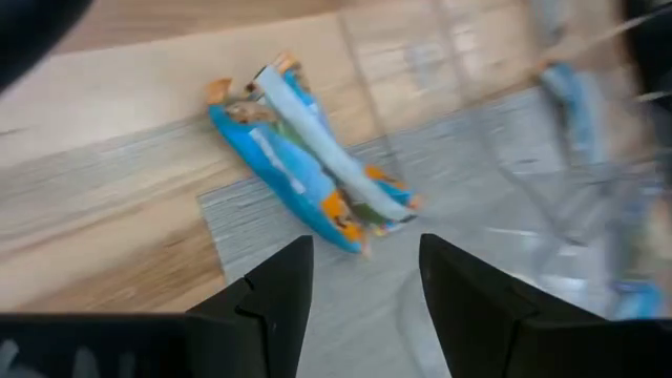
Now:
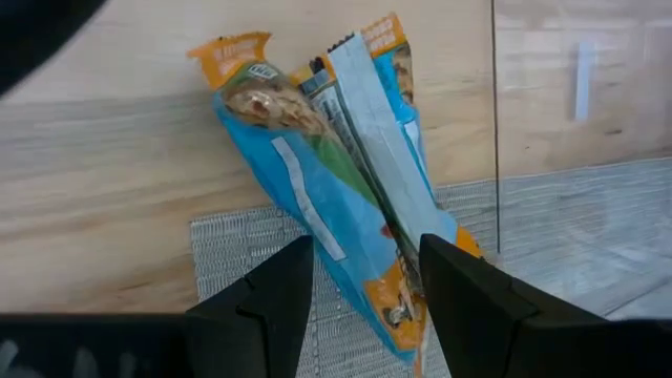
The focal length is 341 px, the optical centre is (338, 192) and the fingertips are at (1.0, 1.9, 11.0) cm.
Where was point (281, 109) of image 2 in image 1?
[254, 110]
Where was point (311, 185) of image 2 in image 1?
[277, 152]
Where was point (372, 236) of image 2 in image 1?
[318, 177]
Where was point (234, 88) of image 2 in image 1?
[228, 102]
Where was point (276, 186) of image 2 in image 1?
[254, 159]
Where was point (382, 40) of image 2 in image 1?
[283, 64]
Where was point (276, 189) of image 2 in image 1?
[255, 161]
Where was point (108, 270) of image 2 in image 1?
[153, 236]
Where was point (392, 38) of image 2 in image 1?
[288, 61]
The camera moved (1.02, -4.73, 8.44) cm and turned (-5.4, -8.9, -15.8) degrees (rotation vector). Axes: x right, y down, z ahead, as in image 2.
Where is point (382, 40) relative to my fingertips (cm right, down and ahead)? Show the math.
Same point in image 1: (283, 64)
Lens distortion: small, but the parallax is too slight for a reliable depth
Depth by eye ≈ 12.1 cm
Right of the camera = (x - centre x) × depth / focal length = (382 - 338) × 12.1 / 341 = 1.6 cm
Down from the camera = (y - centre y) × depth / focal length = (40 - 192) × 12.1 / 341 = -5.4 cm
From the fingertips = (right, down, depth) - fingertips = (1.6, -5.4, 12.1) - (1.0, 1.9, 11.0) = (0.6, -7.3, 1.1) cm
Is that point where the fingertips would close? no
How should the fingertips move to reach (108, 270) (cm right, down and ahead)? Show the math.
Same point in image 1: (153, 236)
Lens distortion: small
With the camera's turn undone = (153, 236) rotated by (5.4, 8.9, 15.8) degrees = (216, 161)
Parallax in y = 161 - 270 = -109 px
Pixels from centre = 161 - 192 = -31 px
Depth = (focal length × move down - pixels from centre × move ahead) / parallax = (341 × (-4.73) - (-31) × 8.44) / (-109) = (-1612.93 - (-261.64)) / (-109) = -1351.29 / (-109) = 12.4 cm
Right of the camera ≈ -8.5 cm
Down from the camera ≈ 2.9 cm
From the fingertips = (right, down, depth) - fingertips = (-8.5, 2.9, 12.4) - (1.0, 1.9, 11.0) = (-9.5, 1.0, 1.4) cm
Is that point where the fingertips would close? no
